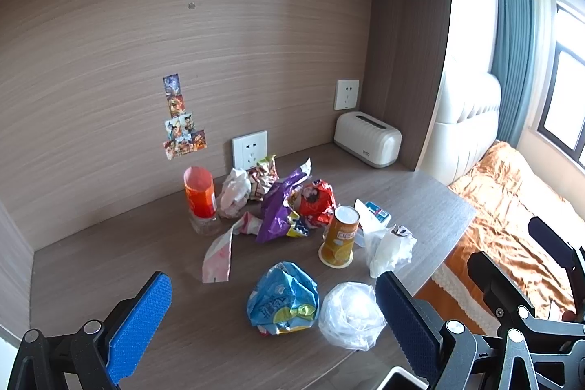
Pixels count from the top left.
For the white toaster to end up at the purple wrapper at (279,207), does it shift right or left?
left
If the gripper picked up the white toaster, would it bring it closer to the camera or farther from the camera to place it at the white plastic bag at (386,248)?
closer
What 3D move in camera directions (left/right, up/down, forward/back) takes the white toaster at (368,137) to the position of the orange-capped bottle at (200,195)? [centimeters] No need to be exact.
34 centimetres to the left, 15 centimetres down and 21 centimetres back
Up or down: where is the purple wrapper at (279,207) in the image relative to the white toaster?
down
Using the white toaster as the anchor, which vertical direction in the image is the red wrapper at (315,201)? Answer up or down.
down
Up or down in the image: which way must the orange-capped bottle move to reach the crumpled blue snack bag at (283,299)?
down
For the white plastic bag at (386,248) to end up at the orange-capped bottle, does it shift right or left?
left
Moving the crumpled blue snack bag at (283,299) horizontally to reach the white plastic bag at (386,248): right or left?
right
